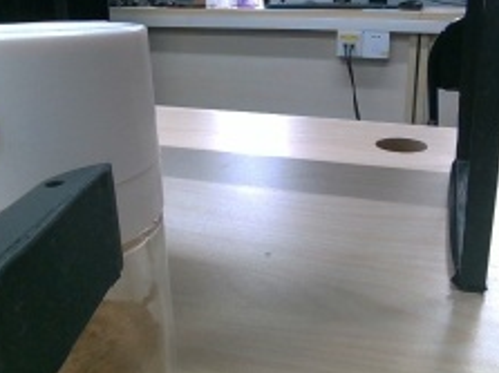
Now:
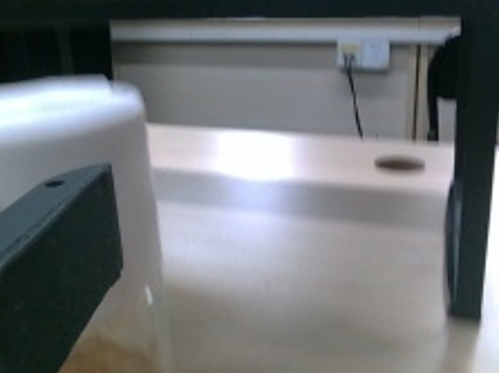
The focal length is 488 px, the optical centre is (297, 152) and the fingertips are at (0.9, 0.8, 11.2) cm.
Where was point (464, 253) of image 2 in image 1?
[469, 227]
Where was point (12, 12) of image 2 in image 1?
out of view
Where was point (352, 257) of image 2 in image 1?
[354, 230]
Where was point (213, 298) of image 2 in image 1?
[214, 267]
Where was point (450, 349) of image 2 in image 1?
[455, 317]
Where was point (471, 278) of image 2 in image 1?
[475, 251]
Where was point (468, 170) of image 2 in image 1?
[474, 148]
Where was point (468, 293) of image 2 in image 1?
[473, 266]
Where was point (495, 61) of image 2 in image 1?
out of view
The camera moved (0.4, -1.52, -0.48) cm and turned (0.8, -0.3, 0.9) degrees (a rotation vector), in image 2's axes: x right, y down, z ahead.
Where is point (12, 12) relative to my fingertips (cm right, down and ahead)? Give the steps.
Same point in image 1: out of view, so can't triangulate
Depth by eye ≈ 28.6 cm
Right of the camera ≈ -16.9 cm
Down from the camera ≈ -8.3 cm
From the fingertips = (right, down, depth) - fingertips = (-16.9, -8.3, 28.6) - (0.9, 0.8, 11.2) = (-17.8, -9.1, 17.4) cm
If I closed now, would that point be between the fingertips? no
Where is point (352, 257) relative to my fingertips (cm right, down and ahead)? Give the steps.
Same point in image 1: (354, 230)
Lens distortion: small
With the camera's turn undone = (354, 230) rotated by (-0.8, 0.3, -0.9) degrees = (358, 236)
Parallax in y = 236 - 257 = -21 px
Pixels from centre = 236 - 152 = 84 px
Depth = (focal length * move down - pixels from centre * move ahead) / parallax = (488 * (-1.52) - 84 * (-0.48)) / (-21) = (-741.76 - (-40.32)) / (-21) = -701.44 / (-21) = 33.4 cm
Right of the camera = (x - centre x) * depth / focal length = (352 - 297) * 33.4 / 488 = 3.8 cm
Down from the camera = (y - centre y) * depth / focal length = (257 - 152) * 33.4 / 488 = 7.2 cm
From the fingertips = (right, down, depth) - fingertips = (3.8, 7.2, 33.4) - (0.9, 0.8, 11.2) = (2.9, 6.4, 22.2) cm
If I closed now, would that point be between the fingertips? no
